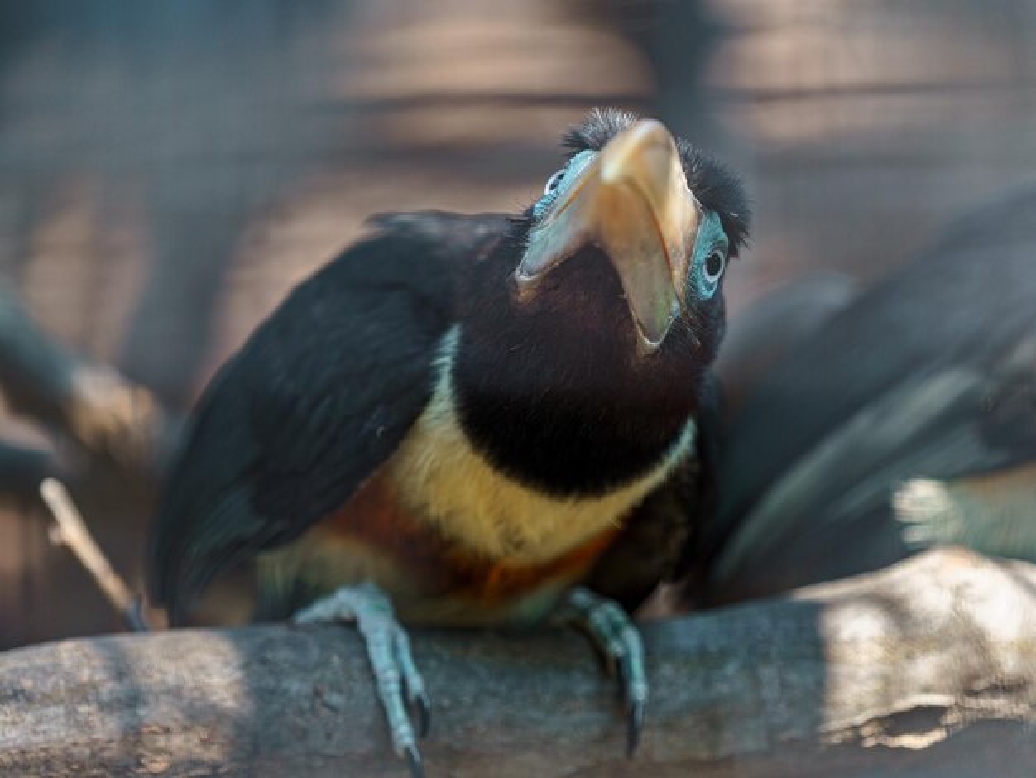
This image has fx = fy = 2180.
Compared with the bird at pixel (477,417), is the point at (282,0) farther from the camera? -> Yep.
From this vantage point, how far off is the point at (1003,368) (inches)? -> 25.9 in.
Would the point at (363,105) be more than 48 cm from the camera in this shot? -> Yep.
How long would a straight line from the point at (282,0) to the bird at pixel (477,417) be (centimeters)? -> 16.9 cm.
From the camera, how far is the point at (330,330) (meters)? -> 0.558 m.
